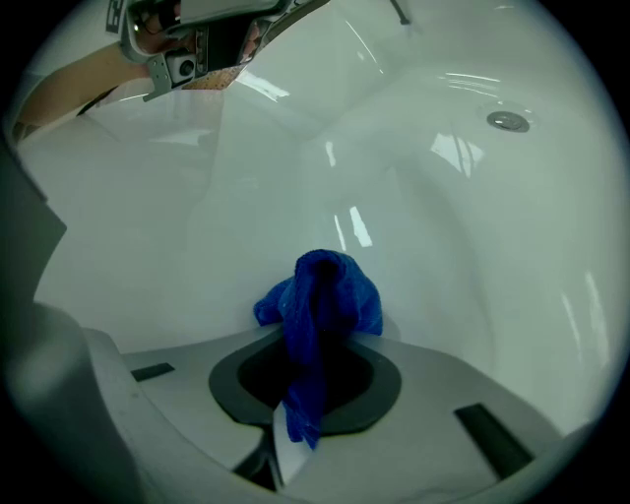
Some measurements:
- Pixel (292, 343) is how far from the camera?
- 8.4 centimetres
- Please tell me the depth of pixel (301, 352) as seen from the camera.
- 8.4 centimetres
